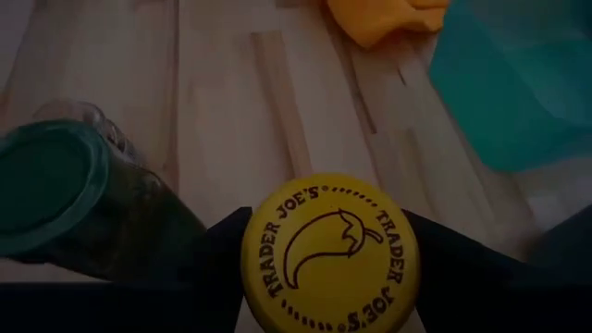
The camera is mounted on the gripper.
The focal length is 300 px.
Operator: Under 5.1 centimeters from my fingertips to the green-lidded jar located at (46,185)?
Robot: no
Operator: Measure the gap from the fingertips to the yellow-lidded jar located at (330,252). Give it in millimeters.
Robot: about 33 millimeters
